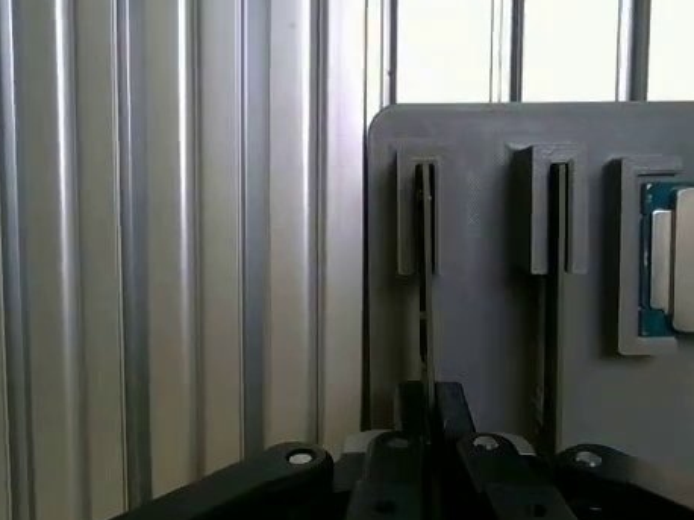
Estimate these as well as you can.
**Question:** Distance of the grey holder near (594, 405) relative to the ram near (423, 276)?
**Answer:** ~7.4 centimeters.

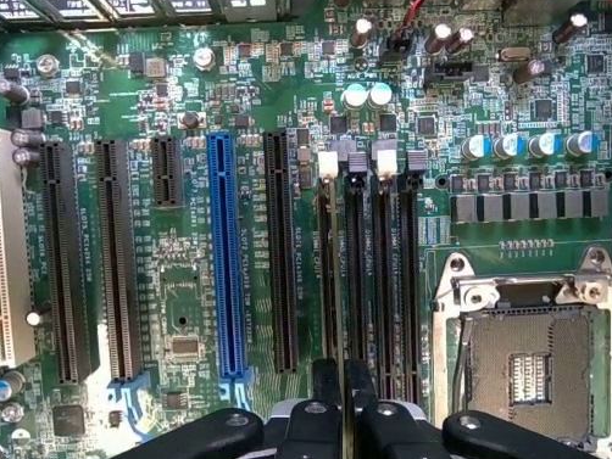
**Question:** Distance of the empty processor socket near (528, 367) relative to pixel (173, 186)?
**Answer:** ~15.5 centimeters.

